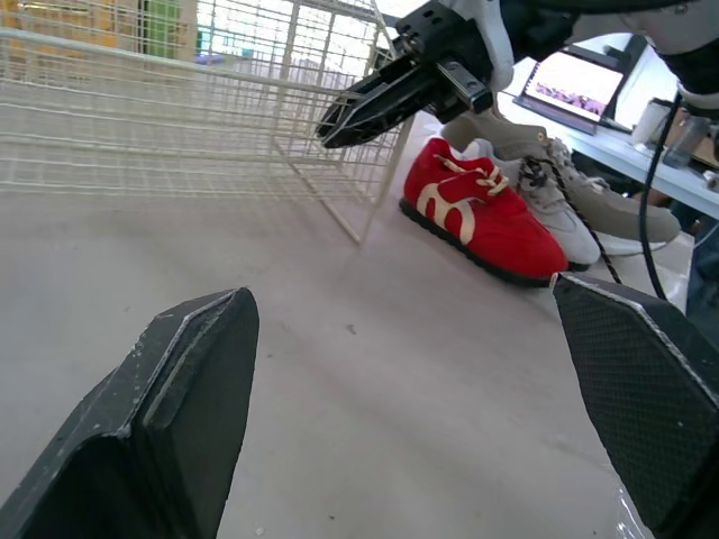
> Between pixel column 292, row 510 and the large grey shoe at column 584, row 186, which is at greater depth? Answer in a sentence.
When pixel column 292, row 510 and the large grey shoe at column 584, row 186 are compared by camera distance, the farther is the large grey shoe at column 584, row 186.
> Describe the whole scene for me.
A robot's wrist camera looks across a pale work surface, with two dark gripper fingers in the foreground. Another black gripper reaches in at the top beside a white wire basket, and a red shoe sits with paler shoes to the right. An open laptop is visible in the background.
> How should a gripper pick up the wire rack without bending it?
Grip a thick frame wire gently.
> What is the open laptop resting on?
The laptop is on a table in the background.
